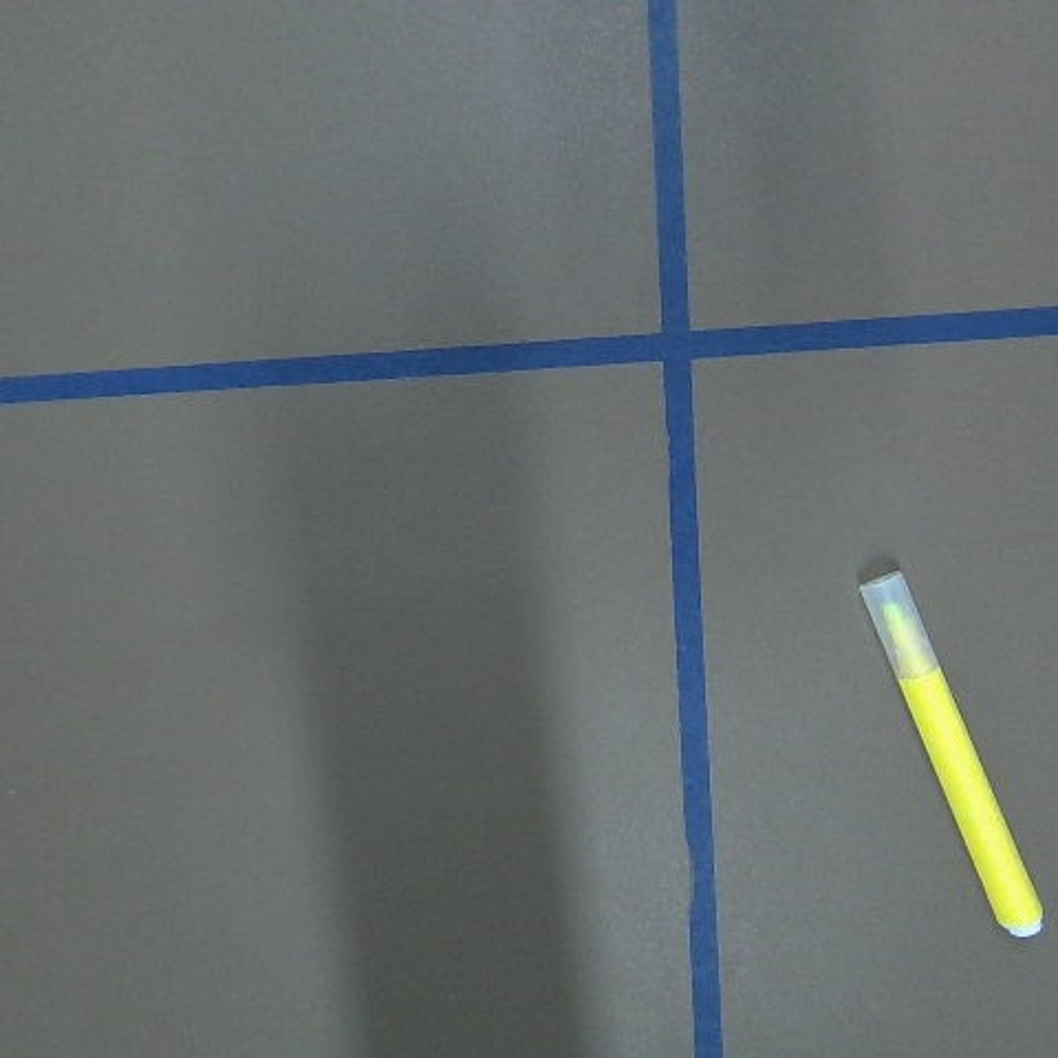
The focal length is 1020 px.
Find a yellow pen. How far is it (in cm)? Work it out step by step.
Location: (889, 605)
Edge pixels: (880, 578), (1028, 934)
Apparent size = √((1028 - 880)² + (934 - 578)²) = 386 px
Actual size ≈ 13.5 cm
Depth = focal length × actual size / apparent size = 1020 × 13.5 / 386 = 35.7 cm
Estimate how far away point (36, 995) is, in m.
0.400
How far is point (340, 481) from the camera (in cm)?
38.2
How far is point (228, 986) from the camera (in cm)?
39.3
